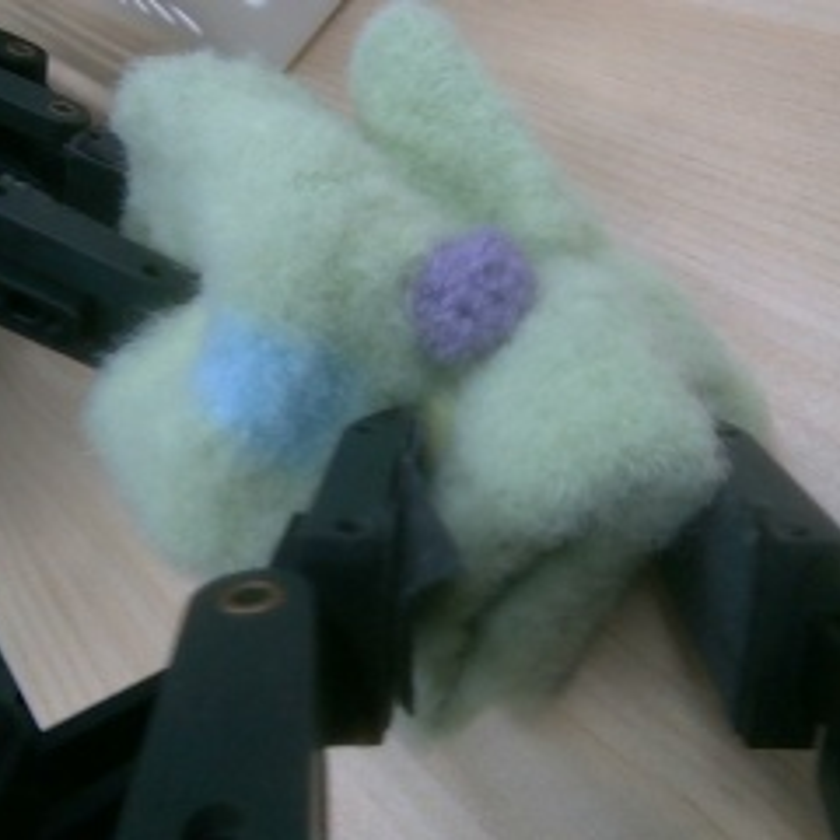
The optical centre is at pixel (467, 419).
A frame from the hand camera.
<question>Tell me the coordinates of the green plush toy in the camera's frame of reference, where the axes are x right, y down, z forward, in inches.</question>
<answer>(-0.2, -0.7, 3.7)</answer>
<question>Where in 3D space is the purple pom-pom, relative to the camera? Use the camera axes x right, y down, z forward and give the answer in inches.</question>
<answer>(0.1, -0.7, 3.7)</answer>
